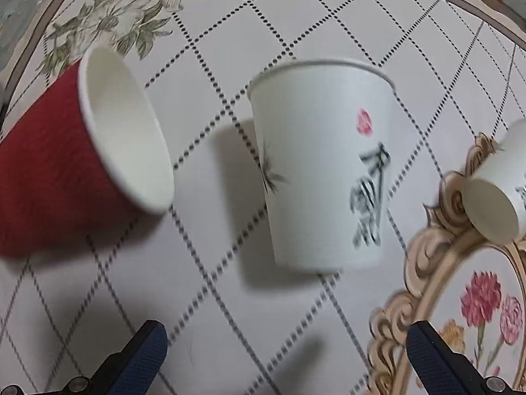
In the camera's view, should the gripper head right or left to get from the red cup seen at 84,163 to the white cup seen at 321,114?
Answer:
right
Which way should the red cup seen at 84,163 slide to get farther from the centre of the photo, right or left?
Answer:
left
